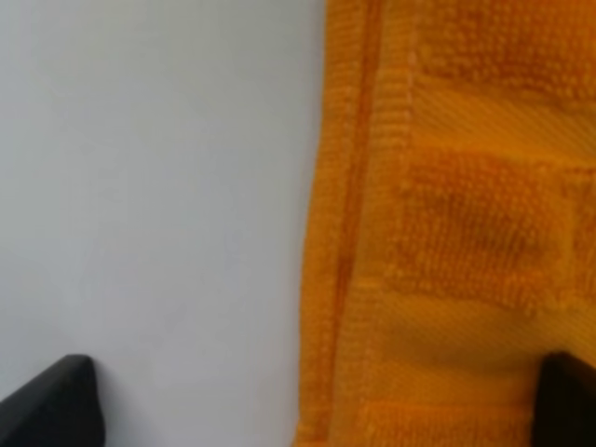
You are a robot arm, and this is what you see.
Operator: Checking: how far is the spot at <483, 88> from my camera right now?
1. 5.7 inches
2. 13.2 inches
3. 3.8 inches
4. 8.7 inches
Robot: 3. 3.8 inches
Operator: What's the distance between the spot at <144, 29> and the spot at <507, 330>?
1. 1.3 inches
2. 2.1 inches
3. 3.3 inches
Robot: 3. 3.3 inches
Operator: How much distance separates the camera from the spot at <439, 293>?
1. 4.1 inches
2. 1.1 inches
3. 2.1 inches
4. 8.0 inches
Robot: 1. 4.1 inches
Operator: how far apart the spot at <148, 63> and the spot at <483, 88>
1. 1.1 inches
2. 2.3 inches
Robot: 2. 2.3 inches
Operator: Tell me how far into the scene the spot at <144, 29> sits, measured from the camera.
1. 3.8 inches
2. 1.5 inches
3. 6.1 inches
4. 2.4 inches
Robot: 1. 3.8 inches
